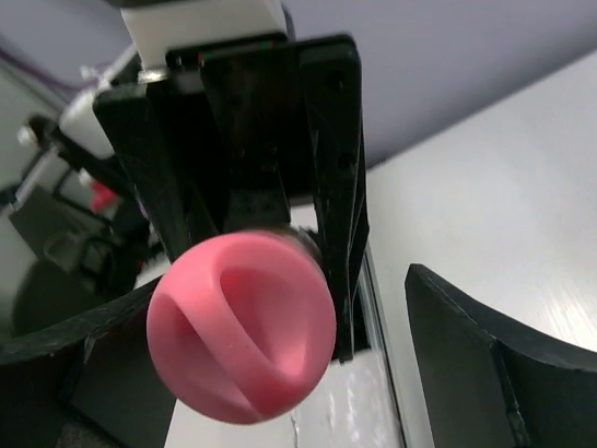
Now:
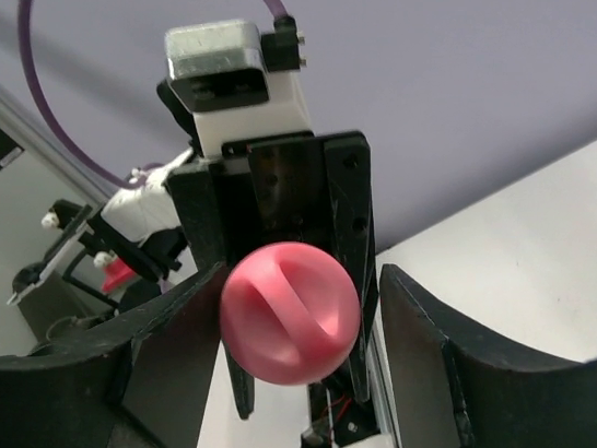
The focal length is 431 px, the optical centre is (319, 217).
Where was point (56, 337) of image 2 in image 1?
[54, 254]
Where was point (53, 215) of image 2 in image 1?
[28, 130]
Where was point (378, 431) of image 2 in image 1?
[369, 345]
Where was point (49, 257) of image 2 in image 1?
[26, 176]
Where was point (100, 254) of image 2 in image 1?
[82, 170]
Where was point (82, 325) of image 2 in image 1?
[78, 240]
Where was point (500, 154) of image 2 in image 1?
[507, 57]
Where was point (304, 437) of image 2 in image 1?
hidden
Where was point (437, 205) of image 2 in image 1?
[436, 116]
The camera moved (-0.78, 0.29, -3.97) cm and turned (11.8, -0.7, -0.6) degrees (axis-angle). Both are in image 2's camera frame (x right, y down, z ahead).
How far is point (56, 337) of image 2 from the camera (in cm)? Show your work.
Same point in image 1: (54, 254)
Lens distortion: small
Without the rotation = (54, 254) rotated by (-11.8, 0.7, 0.6) degrees = (50, 343)
Disparity in x = 50 − 56 = -6 px, too small to triangulate
Estimated depth ≈ 242.9 cm
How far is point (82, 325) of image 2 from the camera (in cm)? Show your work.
Same point in image 1: (78, 240)
Lens distortion: small
Without the rotation = (78, 240) rotated by (-11.8, 0.7, 0.6) degrees = (77, 328)
Disparity in x = 77 − 82 = -5 px, too small to triangulate
Estimated depth ≈ 244.9 cm
